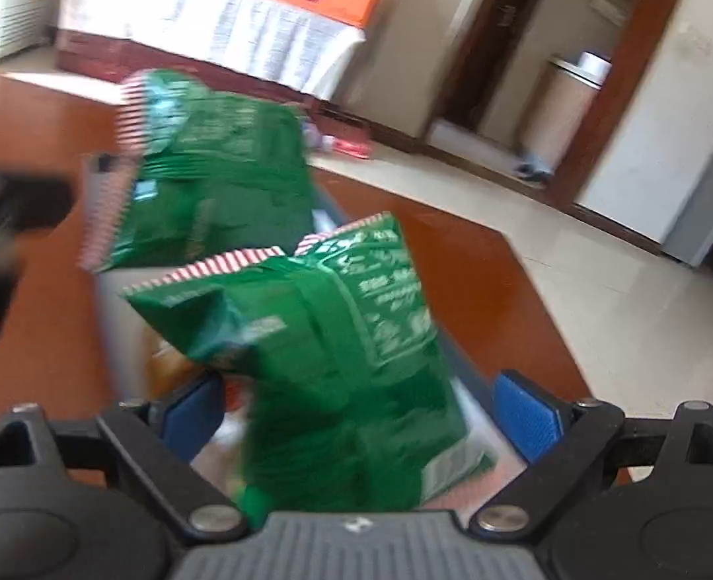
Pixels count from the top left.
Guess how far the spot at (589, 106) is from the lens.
It's roughly 8.2 ft from the lens.
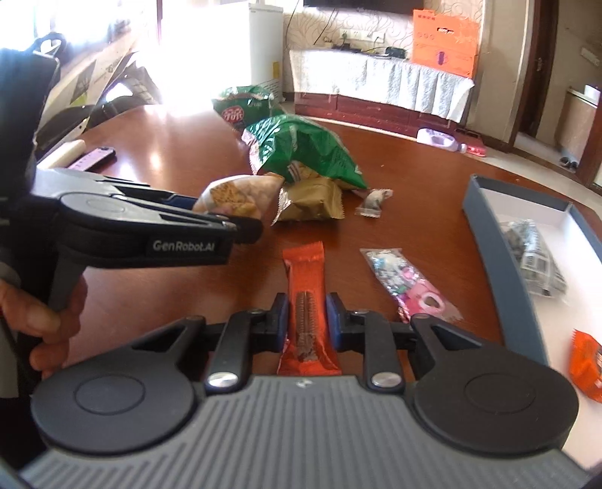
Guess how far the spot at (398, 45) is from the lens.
It's roughly 5.6 ft from the lens.
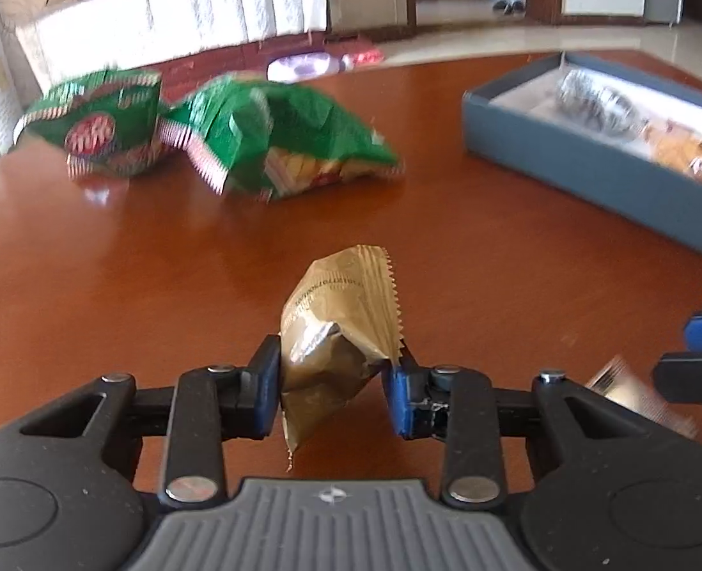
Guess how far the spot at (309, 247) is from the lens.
It's roughly 0.8 ft from the lens.
